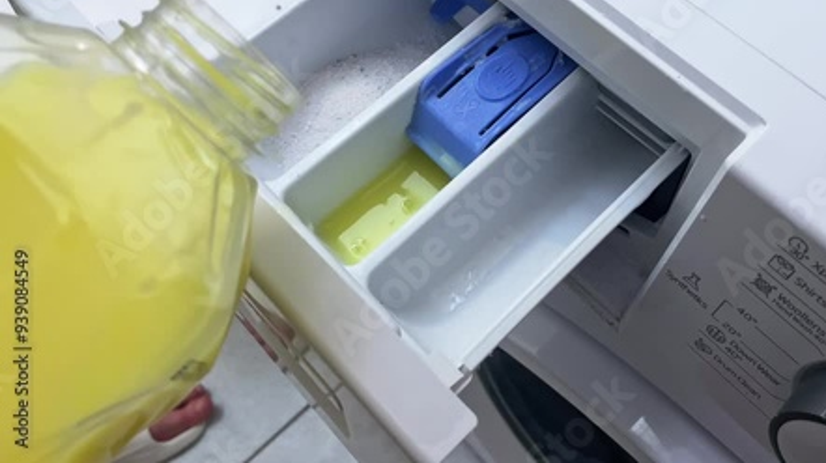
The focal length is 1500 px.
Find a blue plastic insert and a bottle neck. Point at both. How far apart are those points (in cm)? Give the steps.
Blue plastic insert: at (484, 92), depth ~ 54.7 cm
Bottle neck: at (208, 73), depth ~ 48.8 cm
Gap in the image plane ~ 9.1 cm
Depth gap = 54.7 - 48.8 = 5.9 cm
Distance = sqrt(gap in the image plane**2 + depth gap**2) = sqrt(9.1**2 + 5.9**2) = 10.8 cm
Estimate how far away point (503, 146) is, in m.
0.529
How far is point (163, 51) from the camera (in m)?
0.494
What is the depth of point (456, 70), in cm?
55.1
